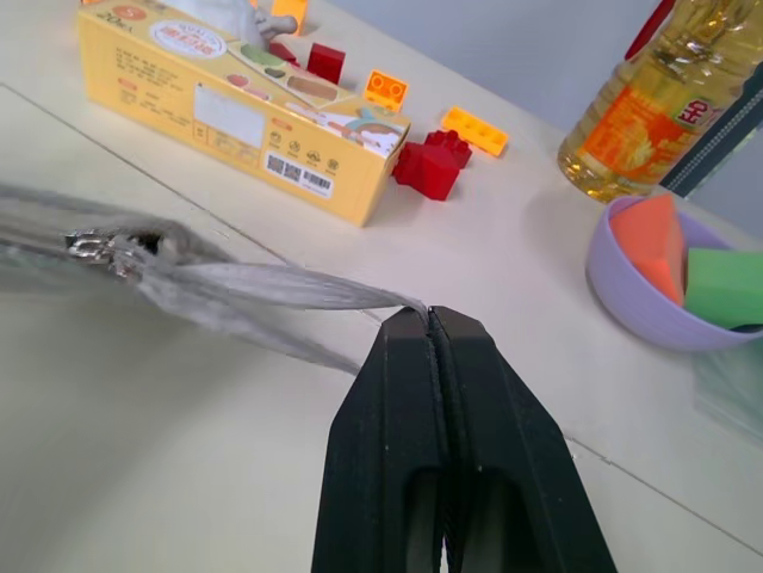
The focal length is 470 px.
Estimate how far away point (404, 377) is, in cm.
7.0
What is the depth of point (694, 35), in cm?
37.3
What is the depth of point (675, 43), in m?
0.382
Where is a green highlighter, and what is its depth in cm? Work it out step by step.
Pixel: (724, 279)
Endpoints: (722, 326), (727, 251)
Size in pixels = sqrt((727 - 722)**2 + (326 - 251)**2) = 75 px
Physical size ~ 5.1 cm
Depth = focal length * physical size / size in pixels = 470 * 5.1 / 75 = 32.0 cm
